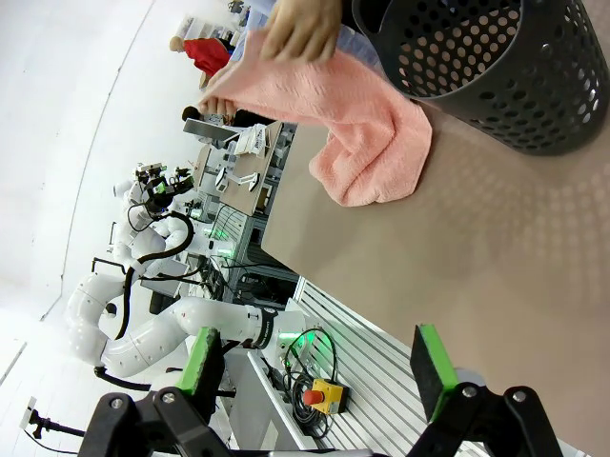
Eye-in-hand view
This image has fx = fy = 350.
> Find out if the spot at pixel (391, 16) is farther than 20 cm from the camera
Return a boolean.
True
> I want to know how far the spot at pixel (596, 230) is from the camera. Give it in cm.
~28 cm
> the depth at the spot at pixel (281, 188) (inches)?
~45 in
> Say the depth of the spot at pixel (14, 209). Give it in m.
~2.85 m
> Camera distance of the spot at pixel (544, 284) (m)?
~0.32 m
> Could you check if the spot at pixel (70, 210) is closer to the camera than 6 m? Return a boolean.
True
